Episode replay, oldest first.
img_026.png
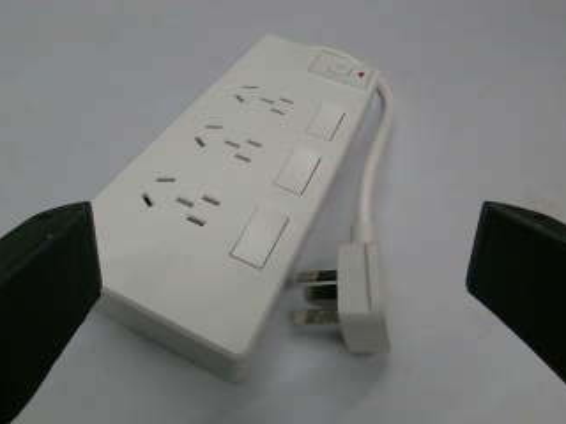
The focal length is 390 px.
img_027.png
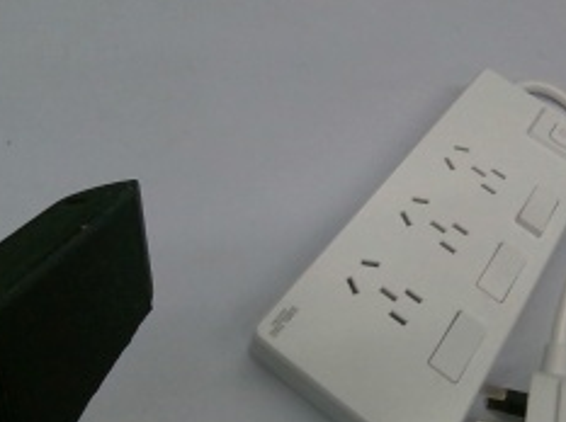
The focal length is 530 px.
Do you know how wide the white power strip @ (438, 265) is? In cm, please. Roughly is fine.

8 centimetres

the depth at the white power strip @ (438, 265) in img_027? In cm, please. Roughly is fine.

24 centimetres

